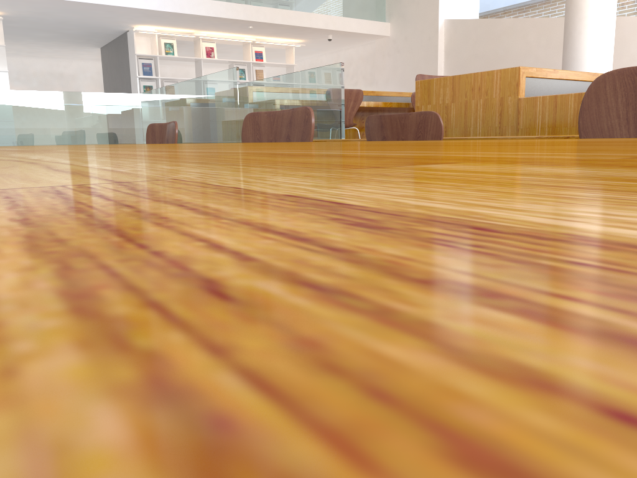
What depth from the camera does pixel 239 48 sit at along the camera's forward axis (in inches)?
415

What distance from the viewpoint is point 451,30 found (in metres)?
8.55

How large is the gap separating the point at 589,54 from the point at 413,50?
4.51 meters

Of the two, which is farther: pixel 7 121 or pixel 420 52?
pixel 420 52

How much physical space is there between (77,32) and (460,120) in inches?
300

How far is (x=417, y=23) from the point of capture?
29.4 feet

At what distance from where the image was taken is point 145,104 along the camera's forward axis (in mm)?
7321

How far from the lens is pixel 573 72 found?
120 inches

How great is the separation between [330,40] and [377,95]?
3.89 m

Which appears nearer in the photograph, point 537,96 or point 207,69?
point 537,96

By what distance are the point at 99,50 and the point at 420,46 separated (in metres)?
5.96

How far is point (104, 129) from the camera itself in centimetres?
281

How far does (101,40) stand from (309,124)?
9343 millimetres

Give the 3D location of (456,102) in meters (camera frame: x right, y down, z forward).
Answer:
(0.79, -0.78, 3.16)

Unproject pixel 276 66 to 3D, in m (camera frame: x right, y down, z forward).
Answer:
(-0.76, -3.13, 10.01)

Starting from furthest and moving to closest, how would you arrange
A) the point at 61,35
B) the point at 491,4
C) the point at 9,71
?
the point at 9,71 → the point at 61,35 → the point at 491,4

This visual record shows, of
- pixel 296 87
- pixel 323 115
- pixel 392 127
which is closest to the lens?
pixel 392 127

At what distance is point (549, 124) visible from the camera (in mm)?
2680

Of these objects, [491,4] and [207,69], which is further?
[207,69]

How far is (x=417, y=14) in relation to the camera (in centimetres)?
895

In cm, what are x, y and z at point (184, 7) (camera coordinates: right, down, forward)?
(-183, -316, 753)

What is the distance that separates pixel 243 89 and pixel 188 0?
3449 mm

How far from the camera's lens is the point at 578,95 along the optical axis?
8.34 ft
